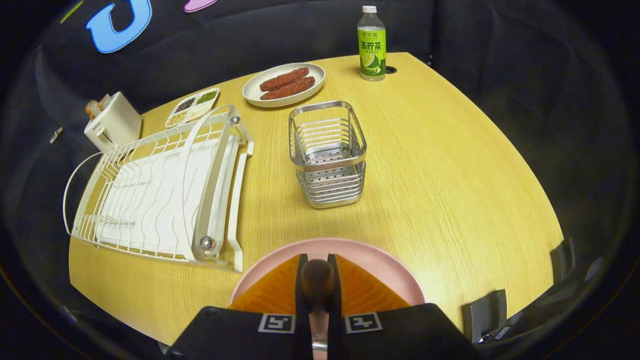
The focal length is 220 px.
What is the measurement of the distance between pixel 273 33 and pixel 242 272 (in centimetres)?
68.8

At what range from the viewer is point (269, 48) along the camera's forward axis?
0.54 metres

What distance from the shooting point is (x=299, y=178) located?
0.22 meters

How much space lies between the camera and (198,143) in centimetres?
37.8

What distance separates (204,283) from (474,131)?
0.51 m

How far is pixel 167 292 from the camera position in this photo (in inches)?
8.63

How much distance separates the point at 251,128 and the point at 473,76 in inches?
31.24

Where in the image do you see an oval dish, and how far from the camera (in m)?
(284, 85), 0.431 m

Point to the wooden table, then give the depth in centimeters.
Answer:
[453, 188], 25.7 centimeters

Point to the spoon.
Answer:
(318, 281)

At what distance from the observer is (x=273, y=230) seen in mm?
264

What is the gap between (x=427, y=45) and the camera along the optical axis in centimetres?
61.6

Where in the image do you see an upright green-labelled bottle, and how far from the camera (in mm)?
(372, 46), 345 mm

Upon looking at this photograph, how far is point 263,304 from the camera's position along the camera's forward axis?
84 millimetres

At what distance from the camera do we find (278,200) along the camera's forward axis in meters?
0.29

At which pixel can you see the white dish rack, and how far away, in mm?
[162, 188], 330 mm

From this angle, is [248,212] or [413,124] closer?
[248,212]

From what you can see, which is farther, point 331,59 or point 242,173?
point 331,59

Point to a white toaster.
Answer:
[112,119]

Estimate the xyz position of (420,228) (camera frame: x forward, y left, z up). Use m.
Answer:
(0.236, -0.121, -0.069)

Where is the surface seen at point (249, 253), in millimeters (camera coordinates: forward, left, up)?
(249, 89, -108)

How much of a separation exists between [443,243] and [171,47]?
2.821ft
